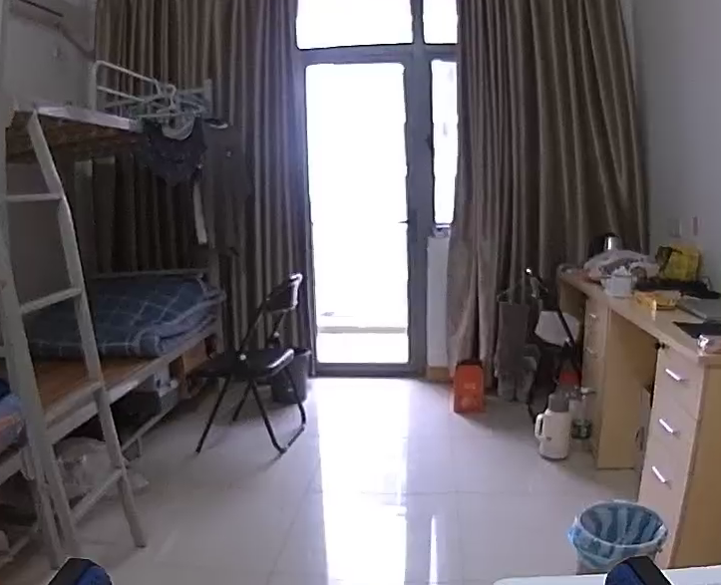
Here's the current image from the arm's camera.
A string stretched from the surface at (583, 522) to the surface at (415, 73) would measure 2.824 m.
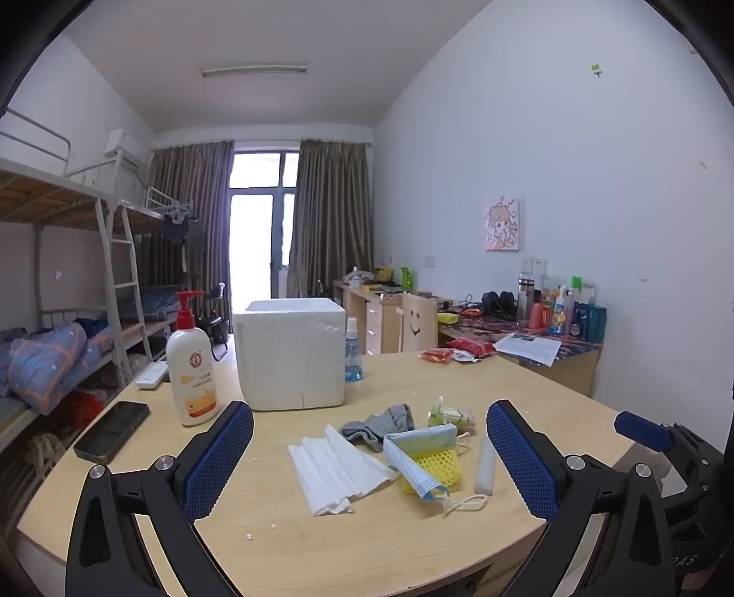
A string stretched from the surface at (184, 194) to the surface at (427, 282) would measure 3.375 m.
